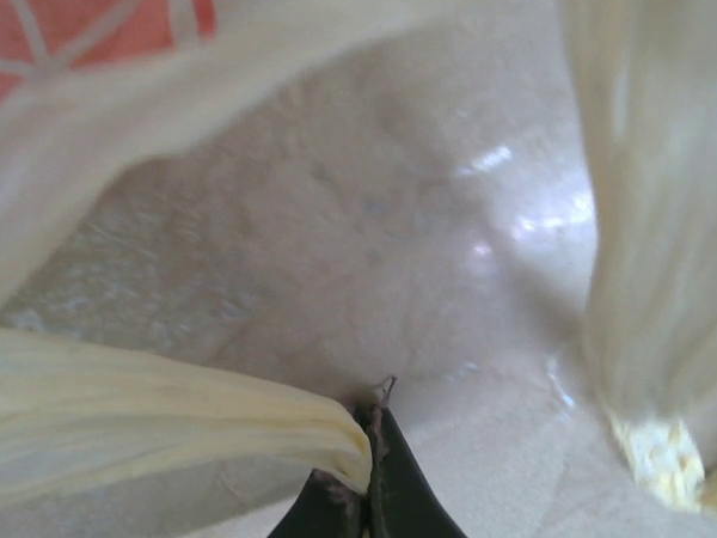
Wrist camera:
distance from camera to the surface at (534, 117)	0.074 m
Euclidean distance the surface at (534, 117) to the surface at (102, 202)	0.071 m
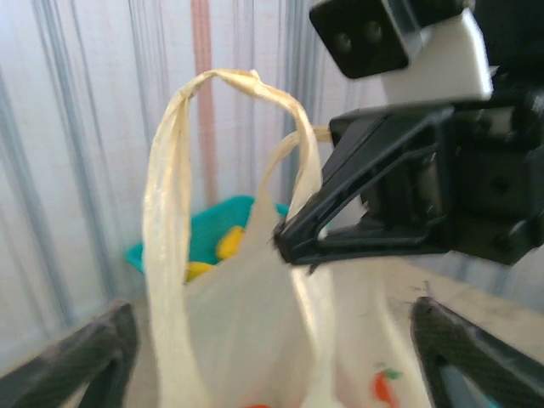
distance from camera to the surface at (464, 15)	0.129 m
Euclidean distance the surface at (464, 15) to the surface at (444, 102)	0.034 m
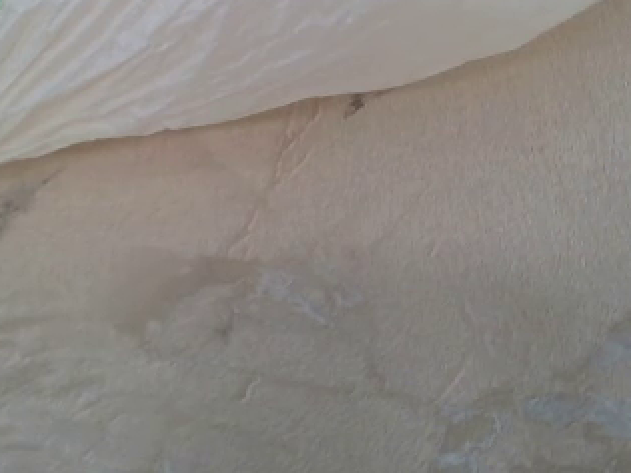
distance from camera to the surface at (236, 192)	0.190 m
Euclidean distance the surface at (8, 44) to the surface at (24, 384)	0.073 m
